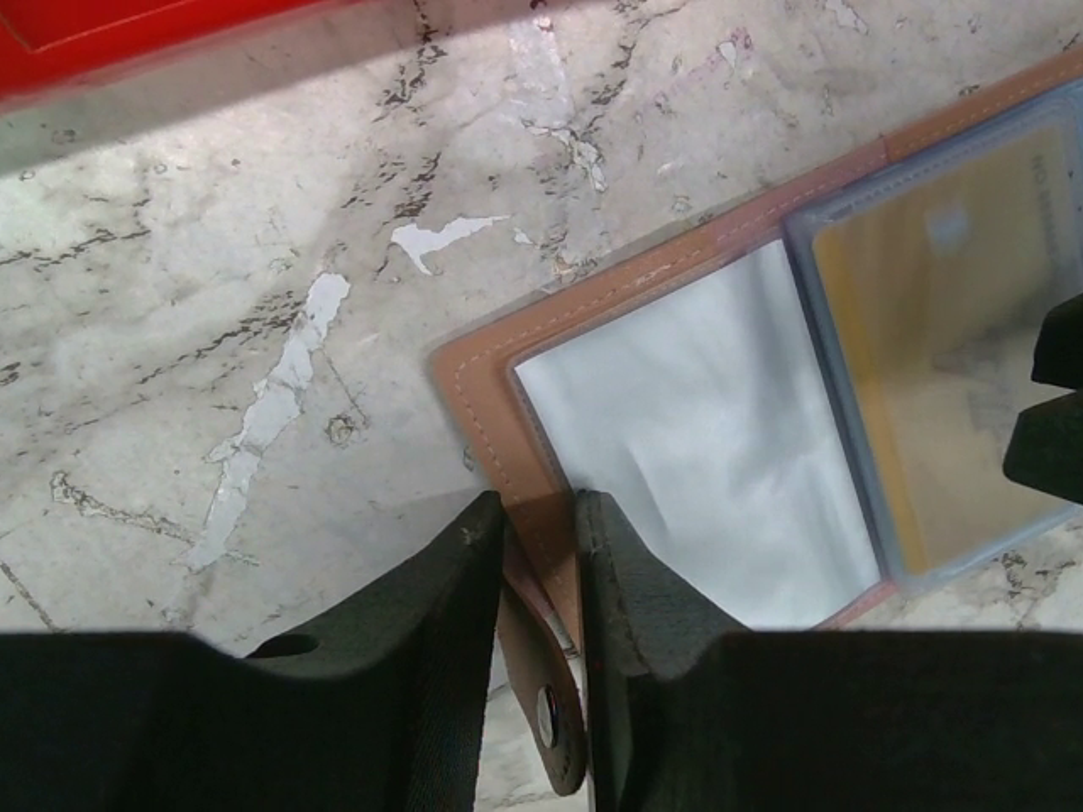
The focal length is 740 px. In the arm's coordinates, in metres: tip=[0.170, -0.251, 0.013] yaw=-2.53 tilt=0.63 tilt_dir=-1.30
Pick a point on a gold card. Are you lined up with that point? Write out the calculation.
Gold card: at (950, 263)
Going straight down, the gripper lands at: (538, 503)
Error right in the picture ≈ 0.085 m
Error up in the picture ≈ 0.048 m
Picture right, in the arm's axes = (cos(yaw), sin(yaw)) = (cos(-2.53), sin(-2.53)) = (-0.819, -0.574)
Picture up, in the arm's axes = (-sin(yaw), cos(yaw)) = (0.574, -0.819)
Move = error right × picture right + error up × picture up = 0.085 × (-0.819, -0.574) + 0.048 × (0.574, -0.819) = (-0.042, -0.088) m
Goal = tip + move = (0.170, -0.251) + (-0.042, -0.088) = (0.128, -0.339) m
Distance to move = √((-0.042)² + (-0.088)²) = 0.098 m
Lined up (within 0.02 m)? 0.098 ≥ 0.02, so no
